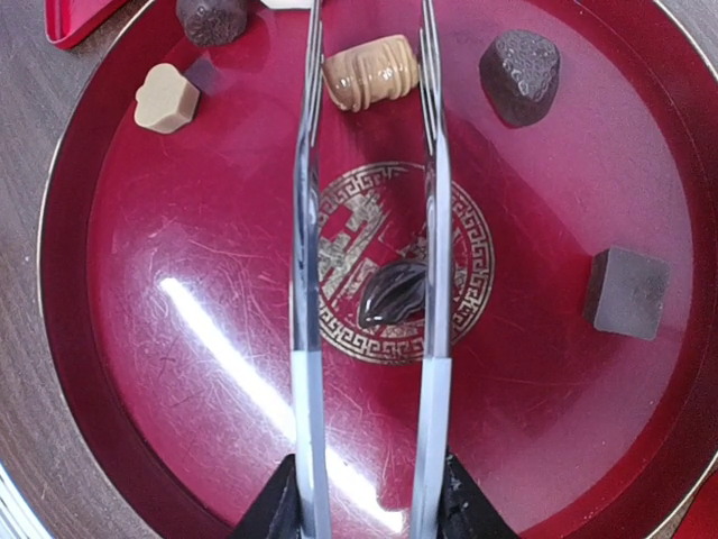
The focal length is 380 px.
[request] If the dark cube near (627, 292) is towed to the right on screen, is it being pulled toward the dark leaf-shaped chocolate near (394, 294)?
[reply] no
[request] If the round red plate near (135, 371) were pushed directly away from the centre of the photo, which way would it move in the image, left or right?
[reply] left
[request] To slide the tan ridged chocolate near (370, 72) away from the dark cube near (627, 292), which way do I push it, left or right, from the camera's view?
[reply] left
